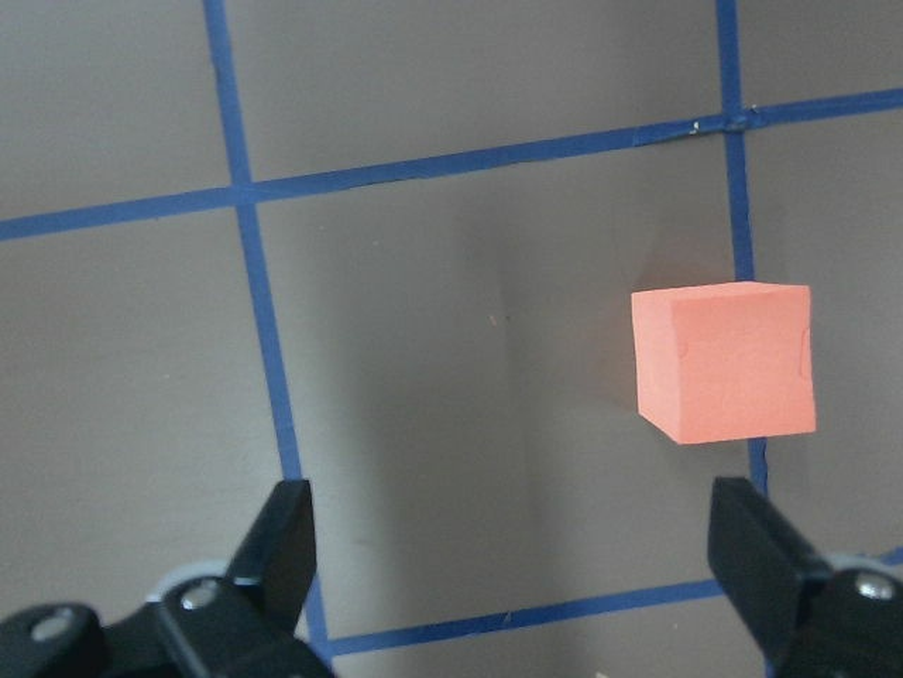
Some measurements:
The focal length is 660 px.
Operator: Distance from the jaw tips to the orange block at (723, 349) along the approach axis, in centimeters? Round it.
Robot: 13 cm
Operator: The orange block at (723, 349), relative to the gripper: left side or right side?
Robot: right
